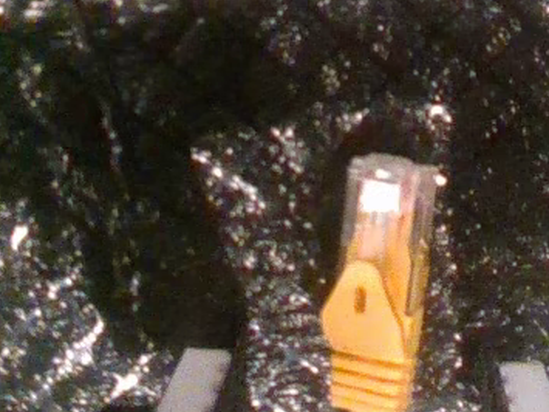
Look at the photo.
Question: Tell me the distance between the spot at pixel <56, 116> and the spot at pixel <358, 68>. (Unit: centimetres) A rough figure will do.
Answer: I get 4 cm.

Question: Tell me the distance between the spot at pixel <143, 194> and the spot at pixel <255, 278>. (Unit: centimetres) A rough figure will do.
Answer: I get 2 cm.

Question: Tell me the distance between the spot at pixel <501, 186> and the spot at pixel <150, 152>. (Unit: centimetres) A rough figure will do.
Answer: I get 5 cm.

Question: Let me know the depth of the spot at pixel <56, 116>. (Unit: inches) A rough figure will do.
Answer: I'd estimate 5 in.

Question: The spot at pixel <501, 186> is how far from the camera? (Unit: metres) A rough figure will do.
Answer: 0.13 m or so.

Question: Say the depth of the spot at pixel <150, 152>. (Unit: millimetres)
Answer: Close to 130 mm.

